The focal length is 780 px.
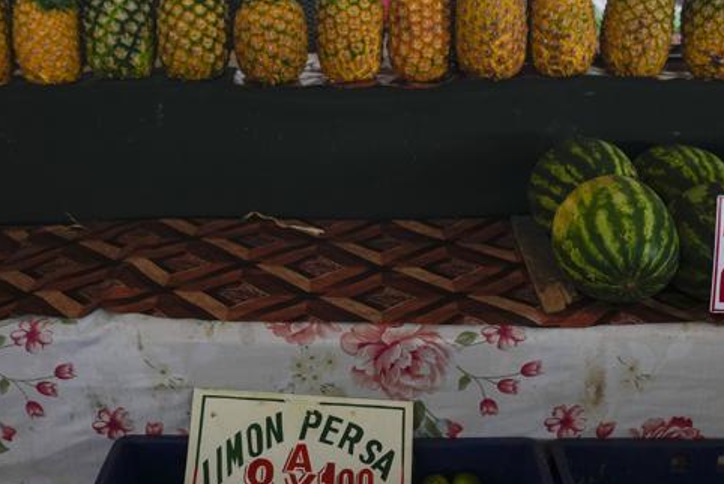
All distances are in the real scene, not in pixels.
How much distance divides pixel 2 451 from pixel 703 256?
179 cm

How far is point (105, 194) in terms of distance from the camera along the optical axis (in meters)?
2.37

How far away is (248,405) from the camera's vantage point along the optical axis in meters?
1.67

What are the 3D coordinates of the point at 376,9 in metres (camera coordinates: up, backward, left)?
(0.64, -2.13, -0.04)

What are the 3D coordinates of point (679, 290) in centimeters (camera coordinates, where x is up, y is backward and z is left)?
(-12, -197, -79)

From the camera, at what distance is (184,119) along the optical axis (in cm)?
223

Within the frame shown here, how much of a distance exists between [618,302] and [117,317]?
120 centimetres

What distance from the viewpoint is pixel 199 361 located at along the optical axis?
1854mm

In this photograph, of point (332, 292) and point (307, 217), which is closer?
point (332, 292)

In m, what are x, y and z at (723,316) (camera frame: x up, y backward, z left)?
(-0.17, -1.85, -0.85)

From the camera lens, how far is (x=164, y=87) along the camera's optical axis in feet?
7.19

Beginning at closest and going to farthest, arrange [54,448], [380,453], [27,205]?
[380,453] < [54,448] < [27,205]

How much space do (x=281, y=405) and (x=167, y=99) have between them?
101 centimetres

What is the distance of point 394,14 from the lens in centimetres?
217

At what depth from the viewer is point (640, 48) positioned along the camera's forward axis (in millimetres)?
2173

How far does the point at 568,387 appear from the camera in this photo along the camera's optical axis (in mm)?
1879

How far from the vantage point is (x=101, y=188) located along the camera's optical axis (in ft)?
7.73

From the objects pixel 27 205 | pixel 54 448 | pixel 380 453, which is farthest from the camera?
pixel 27 205

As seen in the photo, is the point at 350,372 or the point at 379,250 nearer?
the point at 350,372

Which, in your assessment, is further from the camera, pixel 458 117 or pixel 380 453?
pixel 458 117

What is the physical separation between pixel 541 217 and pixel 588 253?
342 mm

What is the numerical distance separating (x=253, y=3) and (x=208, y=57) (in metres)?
0.20

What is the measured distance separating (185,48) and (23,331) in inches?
34.2
